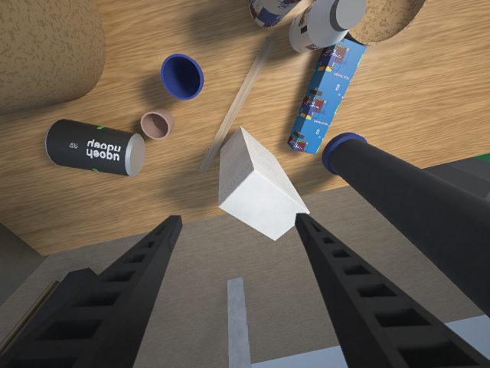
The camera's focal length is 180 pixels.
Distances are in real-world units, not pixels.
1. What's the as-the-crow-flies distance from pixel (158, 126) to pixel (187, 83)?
9.1 cm.
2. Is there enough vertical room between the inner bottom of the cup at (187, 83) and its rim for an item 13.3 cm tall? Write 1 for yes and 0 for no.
0
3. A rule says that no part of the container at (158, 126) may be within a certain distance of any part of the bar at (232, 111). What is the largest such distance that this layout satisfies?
7.1 cm.
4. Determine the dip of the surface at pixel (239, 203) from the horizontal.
0 degrees.
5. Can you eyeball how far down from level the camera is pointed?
59 degrees.
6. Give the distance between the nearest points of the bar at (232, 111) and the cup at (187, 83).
5.6 cm.
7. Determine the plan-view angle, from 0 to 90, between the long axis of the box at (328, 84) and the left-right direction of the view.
75 degrees.
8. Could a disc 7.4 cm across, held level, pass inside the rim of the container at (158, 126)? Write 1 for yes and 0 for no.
0
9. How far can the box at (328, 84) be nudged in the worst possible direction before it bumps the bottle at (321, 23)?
1.1 cm.
